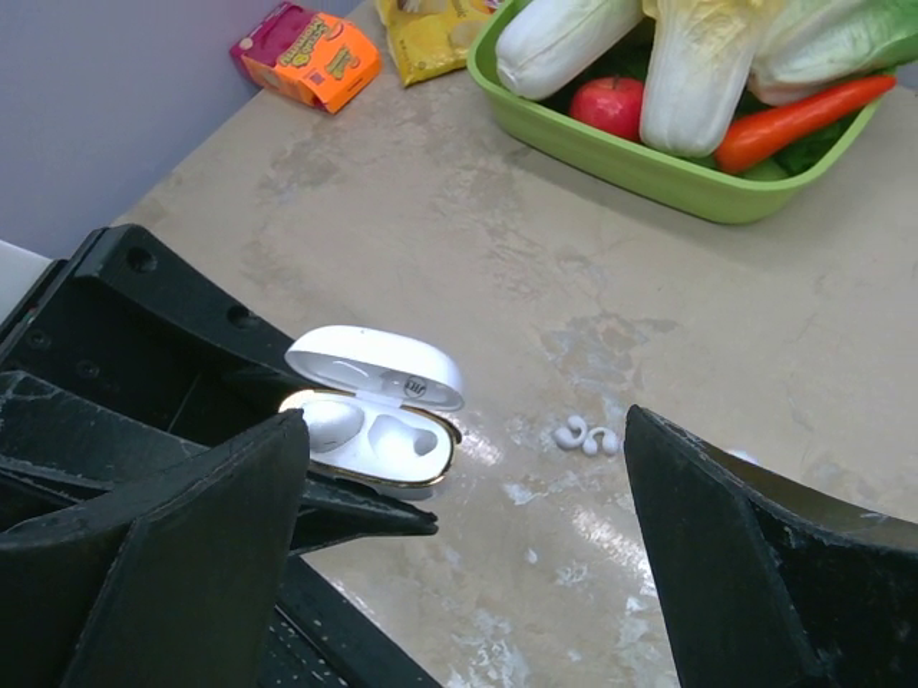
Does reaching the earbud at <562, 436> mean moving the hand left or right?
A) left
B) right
B)
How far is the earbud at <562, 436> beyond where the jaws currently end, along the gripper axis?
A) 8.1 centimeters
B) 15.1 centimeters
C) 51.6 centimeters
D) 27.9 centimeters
B)
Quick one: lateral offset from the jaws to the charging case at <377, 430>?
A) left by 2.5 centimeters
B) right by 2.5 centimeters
A)
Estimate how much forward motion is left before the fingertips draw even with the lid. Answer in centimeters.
1.3 centimeters
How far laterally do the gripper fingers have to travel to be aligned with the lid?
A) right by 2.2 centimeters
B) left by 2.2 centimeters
B)
